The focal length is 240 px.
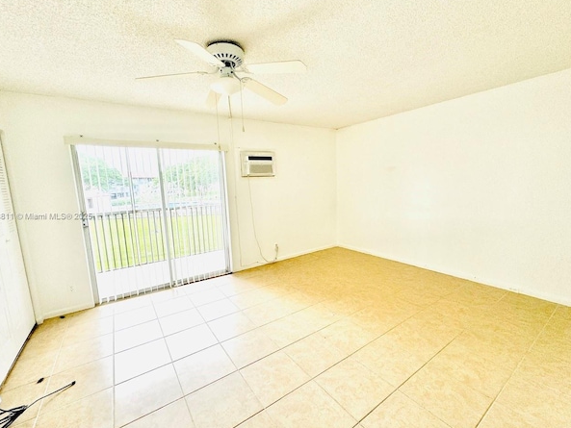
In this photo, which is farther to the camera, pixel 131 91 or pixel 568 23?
pixel 131 91

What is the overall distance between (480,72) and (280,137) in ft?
8.68

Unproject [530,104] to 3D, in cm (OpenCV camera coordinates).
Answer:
(264, -119, 269)

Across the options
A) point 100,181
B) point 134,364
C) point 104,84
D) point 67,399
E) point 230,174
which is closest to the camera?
point 67,399

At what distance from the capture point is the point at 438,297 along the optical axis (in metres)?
2.83

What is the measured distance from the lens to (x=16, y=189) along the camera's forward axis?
7.65 ft

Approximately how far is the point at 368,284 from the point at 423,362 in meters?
1.41

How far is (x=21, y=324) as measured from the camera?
2.13m

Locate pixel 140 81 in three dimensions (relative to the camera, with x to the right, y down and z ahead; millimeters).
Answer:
(-1365, -1241, 2210)

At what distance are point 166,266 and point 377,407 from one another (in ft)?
9.45

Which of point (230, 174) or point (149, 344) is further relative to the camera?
point (230, 174)

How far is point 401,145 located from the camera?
3.88 metres

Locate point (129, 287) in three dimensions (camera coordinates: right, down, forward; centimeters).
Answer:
(-204, 95, 304)

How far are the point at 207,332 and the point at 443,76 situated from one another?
3.46 metres

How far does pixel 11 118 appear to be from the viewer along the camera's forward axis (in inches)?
90.4

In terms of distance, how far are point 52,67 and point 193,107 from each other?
137 centimetres

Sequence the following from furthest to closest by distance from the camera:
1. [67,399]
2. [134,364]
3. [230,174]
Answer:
1. [230,174]
2. [134,364]
3. [67,399]

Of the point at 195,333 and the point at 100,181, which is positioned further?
the point at 100,181

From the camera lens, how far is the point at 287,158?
4.26 meters

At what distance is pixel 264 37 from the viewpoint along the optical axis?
1669 millimetres

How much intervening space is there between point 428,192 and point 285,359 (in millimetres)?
3109

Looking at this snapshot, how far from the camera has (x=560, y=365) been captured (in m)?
1.80

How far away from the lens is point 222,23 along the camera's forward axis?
1506 millimetres
